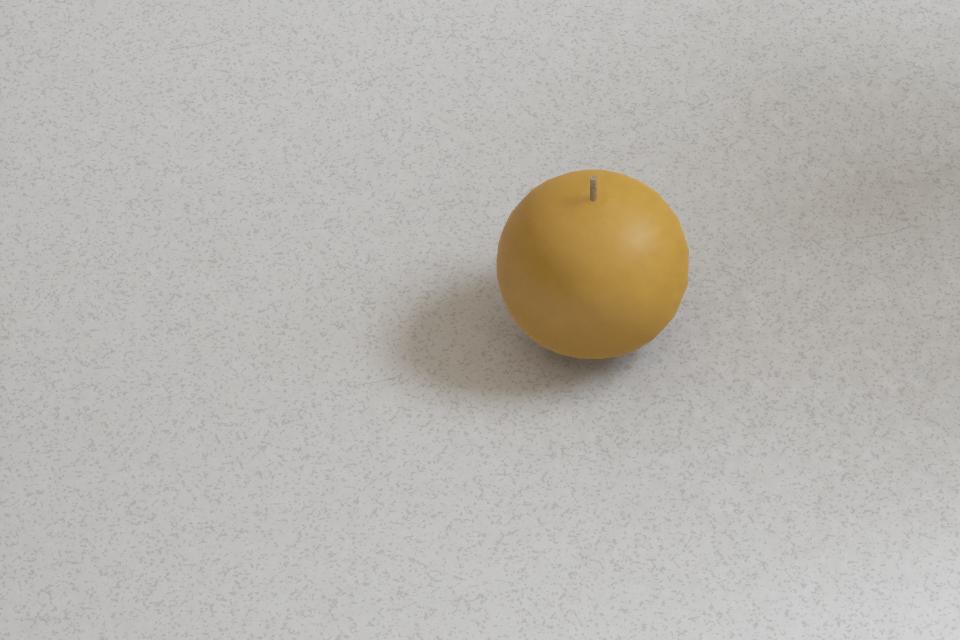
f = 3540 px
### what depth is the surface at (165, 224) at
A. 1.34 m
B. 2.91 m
A

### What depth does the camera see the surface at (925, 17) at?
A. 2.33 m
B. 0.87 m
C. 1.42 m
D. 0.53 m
C

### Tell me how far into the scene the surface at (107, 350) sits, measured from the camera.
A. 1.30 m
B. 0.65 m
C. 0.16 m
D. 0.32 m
A

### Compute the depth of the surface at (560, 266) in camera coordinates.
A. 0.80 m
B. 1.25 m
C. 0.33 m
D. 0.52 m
B

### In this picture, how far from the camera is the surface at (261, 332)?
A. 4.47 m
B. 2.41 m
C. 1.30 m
C

